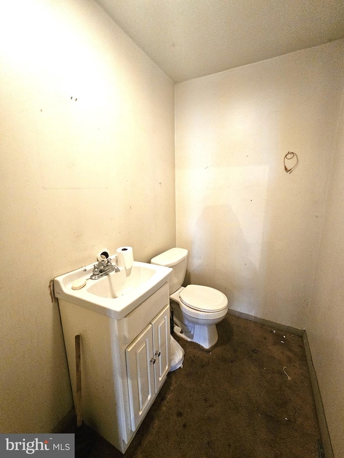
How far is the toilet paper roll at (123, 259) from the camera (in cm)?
112.6
